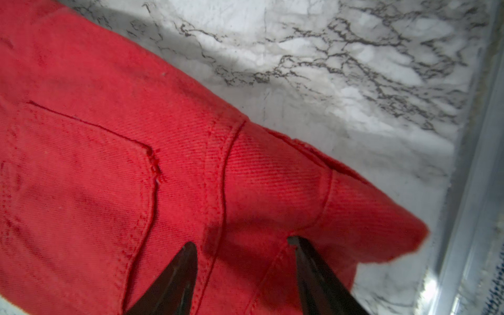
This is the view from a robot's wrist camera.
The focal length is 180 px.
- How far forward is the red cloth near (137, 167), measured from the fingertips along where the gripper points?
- Something like 0.024 meters.
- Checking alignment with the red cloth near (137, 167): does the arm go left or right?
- Left!
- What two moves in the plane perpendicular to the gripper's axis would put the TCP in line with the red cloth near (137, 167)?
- Move the gripper 0.063 meters left and 0.035 meters up.
